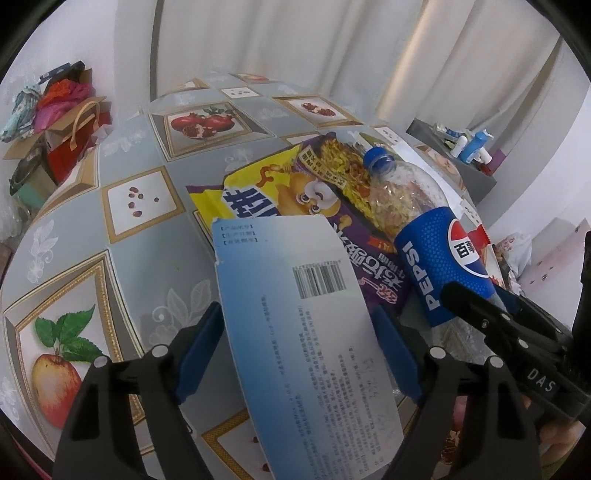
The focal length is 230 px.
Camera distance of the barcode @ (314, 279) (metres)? 0.11 metres
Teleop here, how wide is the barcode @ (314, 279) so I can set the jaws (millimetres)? 17 millimetres
